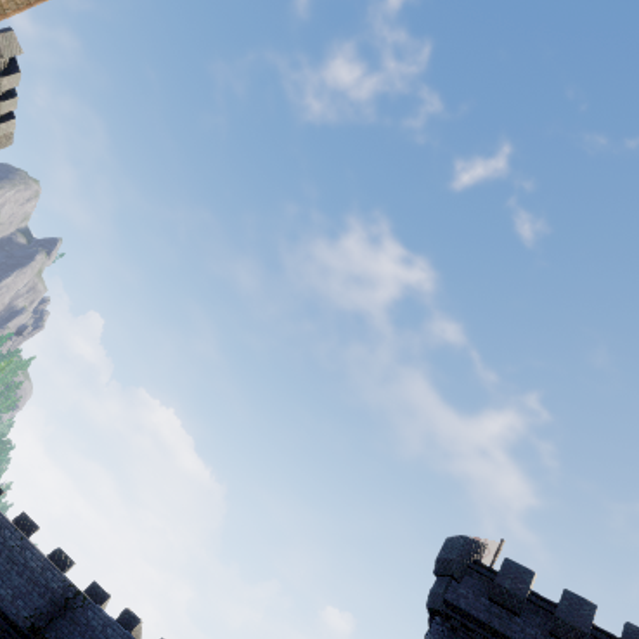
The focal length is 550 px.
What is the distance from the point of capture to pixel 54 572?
31049 mm

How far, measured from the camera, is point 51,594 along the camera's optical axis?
30.7 m

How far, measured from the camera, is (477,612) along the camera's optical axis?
76.4ft

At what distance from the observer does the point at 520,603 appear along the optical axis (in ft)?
74.8

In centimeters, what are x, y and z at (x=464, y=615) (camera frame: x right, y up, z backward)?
(632, -1196, -2336)

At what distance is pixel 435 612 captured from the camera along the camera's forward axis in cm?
2398

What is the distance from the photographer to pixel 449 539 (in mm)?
25917

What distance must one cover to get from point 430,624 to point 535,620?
4504 mm

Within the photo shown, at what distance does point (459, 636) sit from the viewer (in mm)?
23248

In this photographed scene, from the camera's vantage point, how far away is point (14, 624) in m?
29.8

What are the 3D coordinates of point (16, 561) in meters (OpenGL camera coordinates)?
(-14.21, -11.48, -30.54)

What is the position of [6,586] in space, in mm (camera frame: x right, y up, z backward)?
(-14397, -12390, -30080)

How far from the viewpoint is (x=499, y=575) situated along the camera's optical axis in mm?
23629
